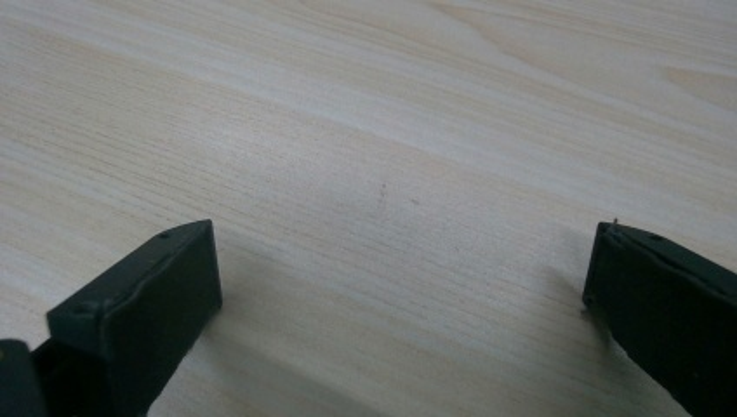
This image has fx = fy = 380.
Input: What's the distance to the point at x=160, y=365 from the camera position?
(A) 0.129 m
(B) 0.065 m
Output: (B)
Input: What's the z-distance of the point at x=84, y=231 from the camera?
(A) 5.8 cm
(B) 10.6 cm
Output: (B)
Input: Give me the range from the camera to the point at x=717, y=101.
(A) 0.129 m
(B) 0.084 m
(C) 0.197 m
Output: (A)
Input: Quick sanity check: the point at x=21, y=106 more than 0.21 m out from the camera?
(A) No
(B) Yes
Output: (A)
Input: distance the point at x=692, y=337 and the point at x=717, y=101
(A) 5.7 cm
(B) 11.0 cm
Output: (B)
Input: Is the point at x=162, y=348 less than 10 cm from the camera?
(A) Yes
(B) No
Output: (A)
